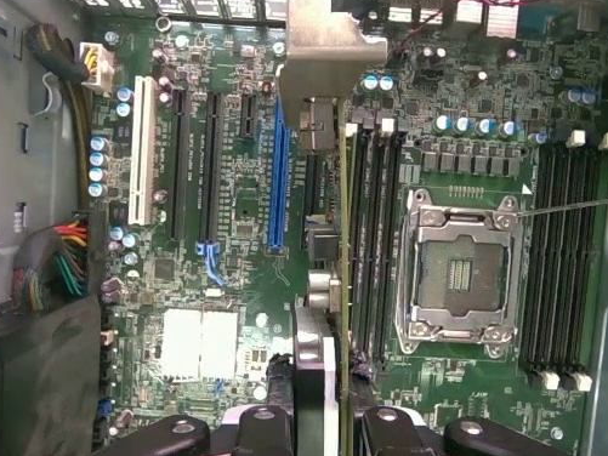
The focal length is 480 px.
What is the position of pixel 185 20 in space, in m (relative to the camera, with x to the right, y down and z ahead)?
(-0.071, -0.124, 0.283)

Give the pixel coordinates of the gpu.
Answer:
(319, 334)

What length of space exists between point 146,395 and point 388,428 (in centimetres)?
23.6

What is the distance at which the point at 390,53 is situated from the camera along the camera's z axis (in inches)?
11.52

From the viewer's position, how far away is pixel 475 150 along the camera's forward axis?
0.296m

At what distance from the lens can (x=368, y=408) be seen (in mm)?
119

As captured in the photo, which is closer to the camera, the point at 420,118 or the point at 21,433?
the point at 21,433

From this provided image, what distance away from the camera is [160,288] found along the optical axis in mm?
292

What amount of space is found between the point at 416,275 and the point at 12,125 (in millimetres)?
233

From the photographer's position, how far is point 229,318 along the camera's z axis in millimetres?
292

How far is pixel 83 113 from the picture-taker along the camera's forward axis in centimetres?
27.6

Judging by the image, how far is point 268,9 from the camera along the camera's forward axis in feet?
0.878

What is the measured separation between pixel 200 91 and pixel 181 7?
0.155 feet

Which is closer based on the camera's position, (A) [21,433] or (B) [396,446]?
(B) [396,446]

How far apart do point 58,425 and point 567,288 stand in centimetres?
30.0

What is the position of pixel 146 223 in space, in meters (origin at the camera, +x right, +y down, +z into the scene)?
(-0.093, -0.002, 0.279)

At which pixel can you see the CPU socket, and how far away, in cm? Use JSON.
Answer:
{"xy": [458, 267], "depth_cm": 29.8}

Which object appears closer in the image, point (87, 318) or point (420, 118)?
point (87, 318)

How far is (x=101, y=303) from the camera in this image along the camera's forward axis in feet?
0.948
